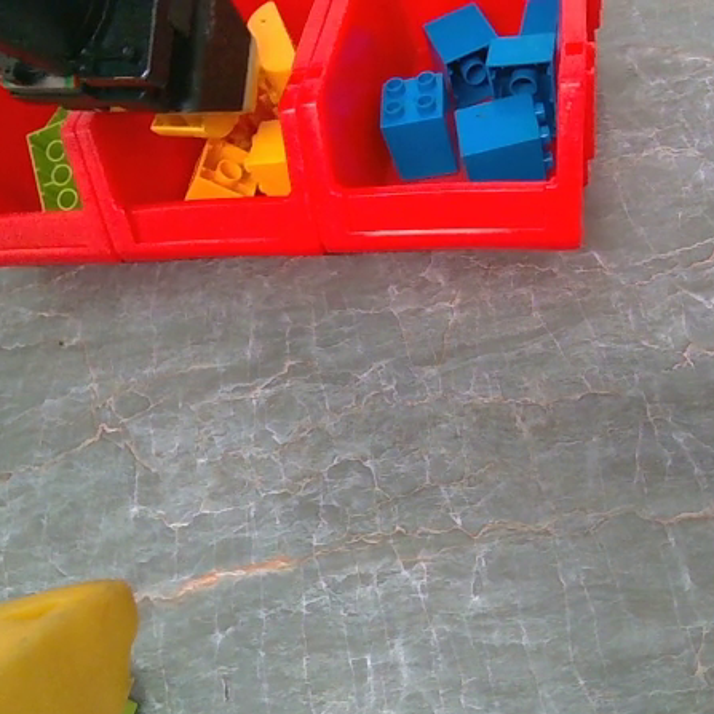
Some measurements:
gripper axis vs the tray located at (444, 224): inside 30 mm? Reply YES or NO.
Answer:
YES
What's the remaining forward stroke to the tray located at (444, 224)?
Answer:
~208 mm
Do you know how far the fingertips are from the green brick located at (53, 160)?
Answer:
~396 mm
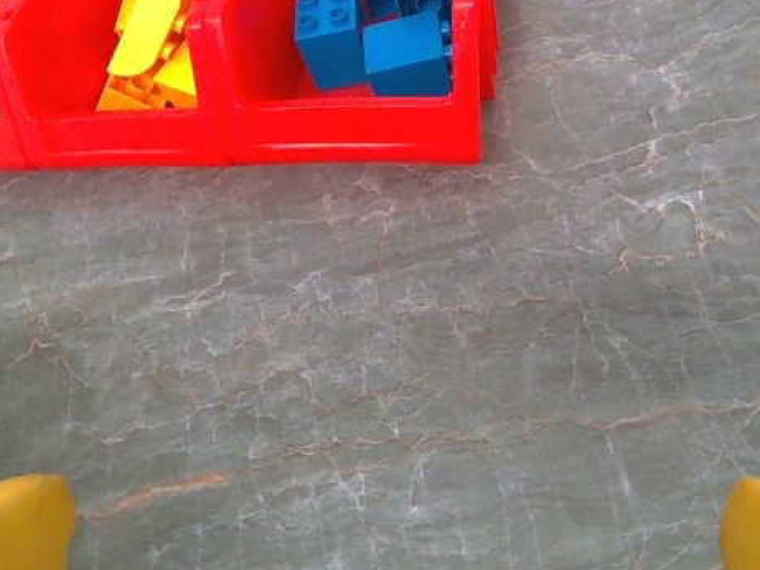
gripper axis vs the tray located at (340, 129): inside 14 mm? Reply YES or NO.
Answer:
NO
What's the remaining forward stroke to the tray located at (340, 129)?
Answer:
~216 mm
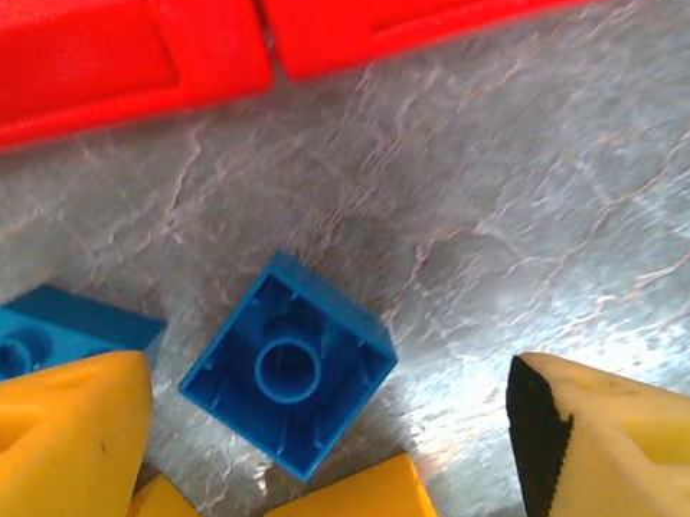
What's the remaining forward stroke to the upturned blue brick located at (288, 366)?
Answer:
~22 mm
